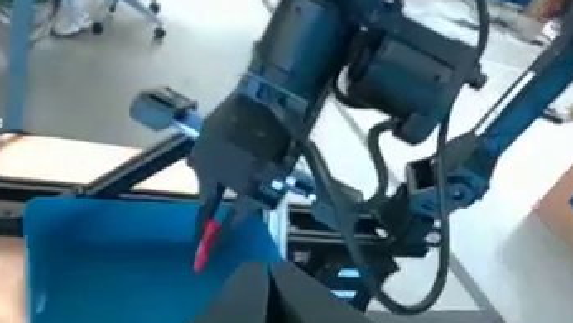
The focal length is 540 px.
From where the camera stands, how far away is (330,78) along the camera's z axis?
16.25 inches

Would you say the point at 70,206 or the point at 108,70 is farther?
the point at 108,70

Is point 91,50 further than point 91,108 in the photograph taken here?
Yes

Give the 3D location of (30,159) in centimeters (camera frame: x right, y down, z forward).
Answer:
(-31.4, -0.3, 62.7)

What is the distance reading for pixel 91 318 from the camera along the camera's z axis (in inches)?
18.99

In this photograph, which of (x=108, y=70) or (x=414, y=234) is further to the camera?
(x=108, y=70)

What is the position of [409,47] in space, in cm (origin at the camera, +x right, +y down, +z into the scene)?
(8.1, -7.6, 37.8)

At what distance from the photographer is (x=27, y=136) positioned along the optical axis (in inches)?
25.99

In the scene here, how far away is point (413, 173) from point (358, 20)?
379 mm

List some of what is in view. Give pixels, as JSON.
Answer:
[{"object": "red crayon", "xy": [209, 241]}]

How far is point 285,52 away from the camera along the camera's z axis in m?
0.40

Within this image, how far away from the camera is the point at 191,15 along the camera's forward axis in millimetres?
3543

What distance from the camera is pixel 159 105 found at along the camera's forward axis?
0.49 metres

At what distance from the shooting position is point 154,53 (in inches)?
113.47

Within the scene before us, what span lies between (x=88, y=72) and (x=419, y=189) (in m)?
2.15

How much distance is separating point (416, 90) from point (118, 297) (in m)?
0.34

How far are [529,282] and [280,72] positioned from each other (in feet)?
8.28

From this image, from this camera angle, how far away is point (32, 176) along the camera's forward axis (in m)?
0.61
